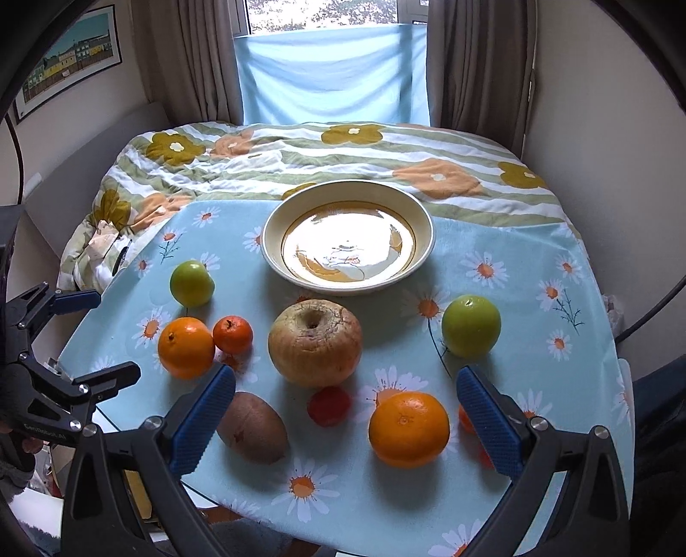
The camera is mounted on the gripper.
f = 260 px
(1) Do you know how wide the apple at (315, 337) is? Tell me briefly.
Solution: Probably around 68 millimeters.
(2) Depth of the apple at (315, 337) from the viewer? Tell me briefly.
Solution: About 175 millimeters.
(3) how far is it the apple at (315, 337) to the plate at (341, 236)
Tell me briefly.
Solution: Approximately 172 millimeters.
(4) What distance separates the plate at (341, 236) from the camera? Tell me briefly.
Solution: 315 millimeters or so.
